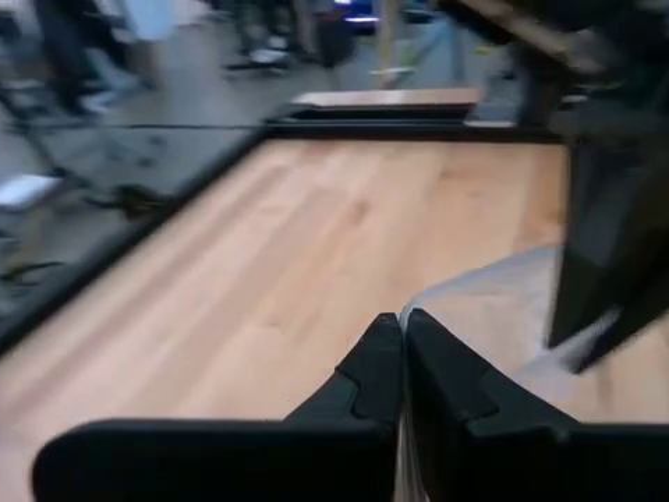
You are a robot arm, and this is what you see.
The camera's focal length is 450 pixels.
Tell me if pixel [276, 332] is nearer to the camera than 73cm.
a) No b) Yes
b
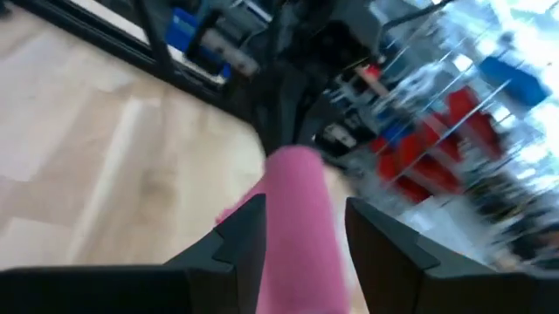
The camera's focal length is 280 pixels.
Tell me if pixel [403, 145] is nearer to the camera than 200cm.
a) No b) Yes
a
